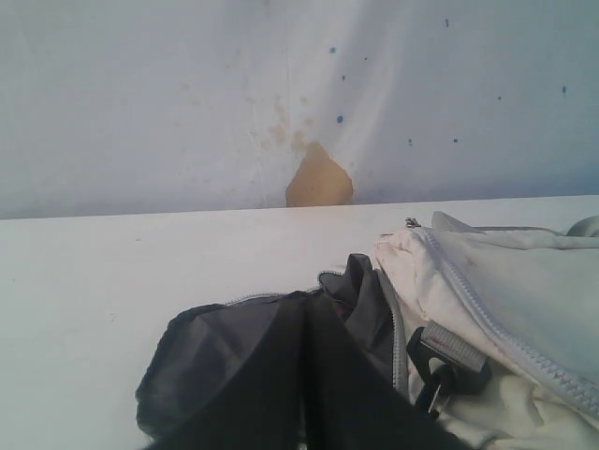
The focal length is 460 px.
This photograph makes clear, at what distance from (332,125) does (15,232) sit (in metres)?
0.528

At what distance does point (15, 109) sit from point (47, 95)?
0.191 feet

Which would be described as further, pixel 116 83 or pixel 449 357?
pixel 116 83

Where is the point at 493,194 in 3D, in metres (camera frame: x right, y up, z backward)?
(0.337, 0.016, -0.797)

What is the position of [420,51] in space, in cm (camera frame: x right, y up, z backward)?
(18.2, 22.6, -68.7)

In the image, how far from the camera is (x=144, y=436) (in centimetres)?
36.1

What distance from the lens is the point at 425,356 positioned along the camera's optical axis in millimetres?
308

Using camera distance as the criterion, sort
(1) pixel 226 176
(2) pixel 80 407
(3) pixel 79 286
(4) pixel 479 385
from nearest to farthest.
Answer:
(4) pixel 479 385, (2) pixel 80 407, (3) pixel 79 286, (1) pixel 226 176

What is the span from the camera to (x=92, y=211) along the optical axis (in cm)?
81.3

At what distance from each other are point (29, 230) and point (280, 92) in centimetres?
45.1

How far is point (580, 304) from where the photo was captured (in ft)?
1.056

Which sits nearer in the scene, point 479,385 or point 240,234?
point 479,385

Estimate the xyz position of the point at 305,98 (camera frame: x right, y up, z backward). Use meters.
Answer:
(0.012, 0.164, -0.720)

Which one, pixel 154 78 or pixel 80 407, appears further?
pixel 154 78

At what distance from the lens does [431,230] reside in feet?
1.234

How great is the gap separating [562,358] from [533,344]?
1.7cm

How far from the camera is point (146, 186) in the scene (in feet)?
2.596

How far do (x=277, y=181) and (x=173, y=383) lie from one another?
1.440 feet

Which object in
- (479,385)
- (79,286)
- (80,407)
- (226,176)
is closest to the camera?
(479,385)

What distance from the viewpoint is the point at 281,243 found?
25.65 inches

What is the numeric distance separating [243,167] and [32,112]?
1.102 ft

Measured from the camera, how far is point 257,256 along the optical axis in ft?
2.025

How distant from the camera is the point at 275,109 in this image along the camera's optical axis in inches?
28.64
